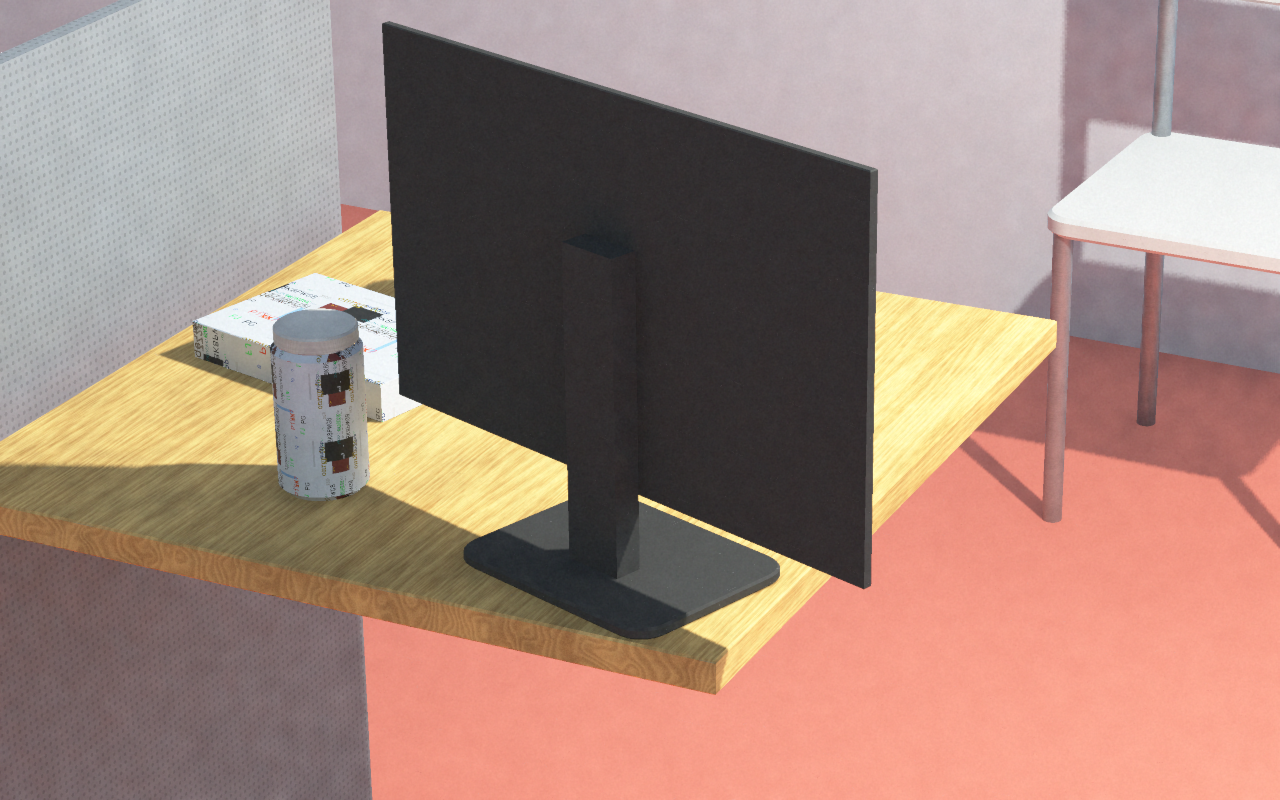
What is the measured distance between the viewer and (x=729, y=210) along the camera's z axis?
7.753ft

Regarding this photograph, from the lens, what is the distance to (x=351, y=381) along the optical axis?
105.18 inches

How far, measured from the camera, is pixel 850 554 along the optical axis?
237.6cm

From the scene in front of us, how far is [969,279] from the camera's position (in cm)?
525.3

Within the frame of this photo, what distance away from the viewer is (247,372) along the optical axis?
9.699 ft

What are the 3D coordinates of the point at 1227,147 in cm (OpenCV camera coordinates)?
(84.6, -36.4, 463.6)

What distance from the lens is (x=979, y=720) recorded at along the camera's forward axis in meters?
4.04

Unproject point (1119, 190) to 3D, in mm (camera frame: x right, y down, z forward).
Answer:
(667, -291, 4474)

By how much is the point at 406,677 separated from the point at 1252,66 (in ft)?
5.48

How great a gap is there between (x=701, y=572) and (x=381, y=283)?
2.408 ft

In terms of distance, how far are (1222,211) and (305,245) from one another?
1.55 metres

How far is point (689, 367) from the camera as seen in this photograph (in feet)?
8.02

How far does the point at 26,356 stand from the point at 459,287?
522 millimetres

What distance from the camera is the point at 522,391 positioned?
102.44 inches

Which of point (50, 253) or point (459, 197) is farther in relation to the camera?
point (50, 253)

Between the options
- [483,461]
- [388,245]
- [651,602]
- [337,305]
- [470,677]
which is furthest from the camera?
[470,677]

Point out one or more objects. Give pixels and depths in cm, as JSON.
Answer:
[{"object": "monitor", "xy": [635, 328], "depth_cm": 247.5}]

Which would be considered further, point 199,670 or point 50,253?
point 199,670
